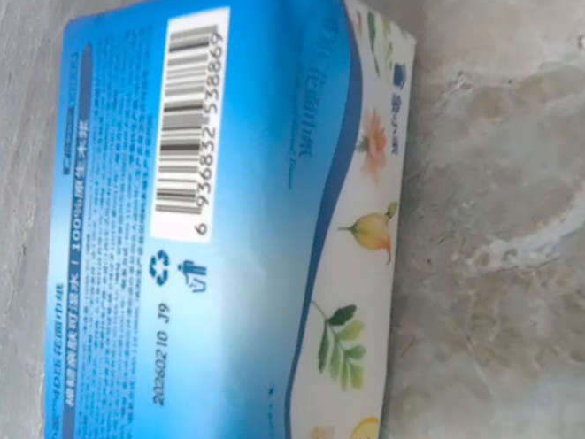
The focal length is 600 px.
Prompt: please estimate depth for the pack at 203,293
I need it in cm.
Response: About 14.1 cm from the camera.

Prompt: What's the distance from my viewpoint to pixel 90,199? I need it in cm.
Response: I'd estimate 17.5 cm.

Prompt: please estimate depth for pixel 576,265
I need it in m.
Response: Estimated at 0.142 m.

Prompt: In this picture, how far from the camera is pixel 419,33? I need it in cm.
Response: Close to 18.0 cm.

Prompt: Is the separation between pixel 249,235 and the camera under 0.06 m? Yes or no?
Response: No.

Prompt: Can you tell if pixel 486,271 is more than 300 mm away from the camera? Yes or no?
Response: No.

